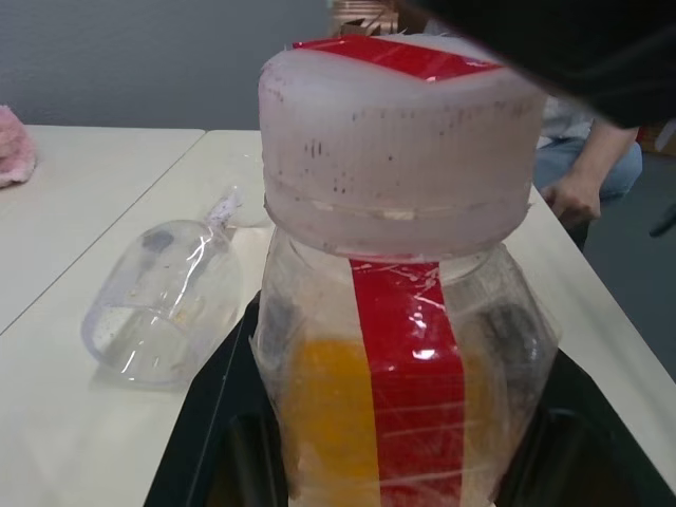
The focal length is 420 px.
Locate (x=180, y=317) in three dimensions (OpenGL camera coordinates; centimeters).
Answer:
(-7.9, -3.0, -20.7)

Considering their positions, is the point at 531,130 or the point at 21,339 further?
the point at 21,339

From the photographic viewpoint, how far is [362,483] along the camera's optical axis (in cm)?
6.1

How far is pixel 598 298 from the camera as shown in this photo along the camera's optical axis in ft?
0.952

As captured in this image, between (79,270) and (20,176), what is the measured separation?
20.1cm

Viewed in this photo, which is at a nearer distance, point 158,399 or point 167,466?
point 167,466

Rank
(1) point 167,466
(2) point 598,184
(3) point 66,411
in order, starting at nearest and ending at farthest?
(1) point 167,466 → (3) point 66,411 → (2) point 598,184

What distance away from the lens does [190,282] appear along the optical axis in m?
0.217

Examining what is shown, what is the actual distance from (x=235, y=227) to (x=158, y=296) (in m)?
0.160

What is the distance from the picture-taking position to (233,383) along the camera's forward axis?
0.063 meters

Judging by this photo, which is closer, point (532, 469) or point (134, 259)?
point (532, 469)

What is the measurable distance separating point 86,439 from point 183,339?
0.203 feet

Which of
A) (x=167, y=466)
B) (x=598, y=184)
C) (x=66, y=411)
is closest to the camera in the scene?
(x=167, y=466)

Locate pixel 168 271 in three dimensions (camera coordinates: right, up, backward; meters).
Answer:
(-0.087, -0.007, -0.212)

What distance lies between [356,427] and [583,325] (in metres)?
0.263

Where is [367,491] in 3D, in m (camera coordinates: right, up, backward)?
(0.004, -0.035, -0.061)

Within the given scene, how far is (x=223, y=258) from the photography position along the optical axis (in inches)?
9.59

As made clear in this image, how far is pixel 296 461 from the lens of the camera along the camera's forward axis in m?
0.062

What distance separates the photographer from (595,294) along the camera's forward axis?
293 mm

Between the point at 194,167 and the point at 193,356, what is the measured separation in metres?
0.300

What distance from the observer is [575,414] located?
5.9 centimetres

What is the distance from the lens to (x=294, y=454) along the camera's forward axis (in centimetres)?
6.2

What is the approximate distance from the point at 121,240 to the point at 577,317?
348 millimetres
